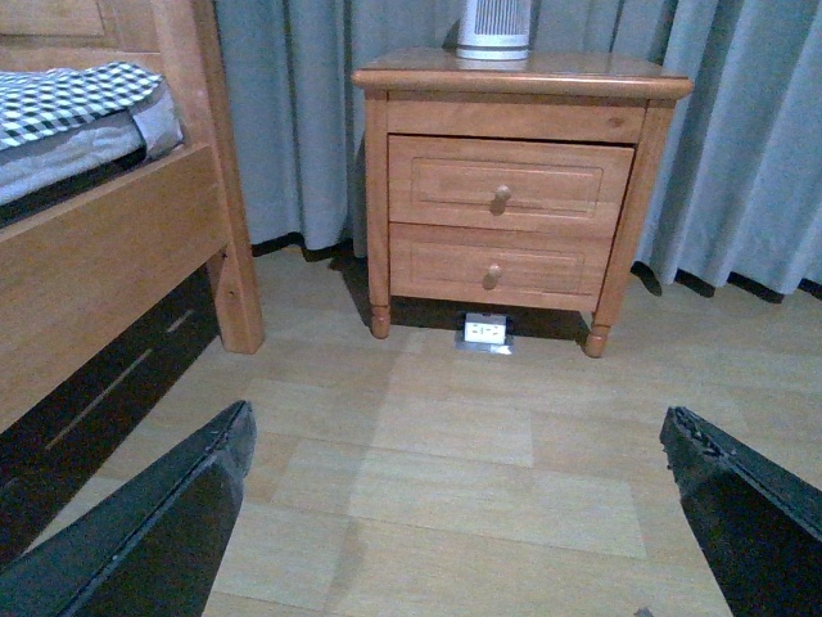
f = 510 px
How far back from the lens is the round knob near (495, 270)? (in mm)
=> Roughly 876 mm from the viewpoint.
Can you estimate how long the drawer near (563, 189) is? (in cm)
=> Looks like 36.4 cm.
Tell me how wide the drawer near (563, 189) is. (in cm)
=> About 13.4 cm.
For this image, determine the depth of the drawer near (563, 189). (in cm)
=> The depth is 79.3 cm.
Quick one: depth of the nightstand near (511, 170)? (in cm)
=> About 79.4 cm from the camera.
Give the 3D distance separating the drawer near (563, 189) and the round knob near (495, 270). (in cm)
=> Around 17.2 cm.
